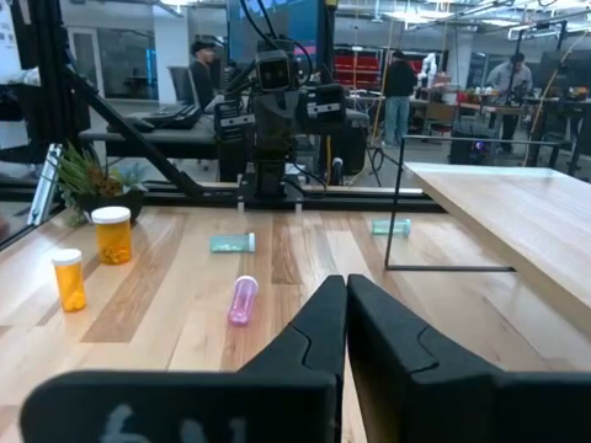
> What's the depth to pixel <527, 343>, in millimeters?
398 mm
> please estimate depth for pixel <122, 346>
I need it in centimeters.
37.0 cm
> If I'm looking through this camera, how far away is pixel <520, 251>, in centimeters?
24.3 cm
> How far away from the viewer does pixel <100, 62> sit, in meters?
3.885 m
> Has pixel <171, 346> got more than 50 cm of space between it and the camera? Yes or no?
no
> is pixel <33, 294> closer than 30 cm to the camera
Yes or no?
no
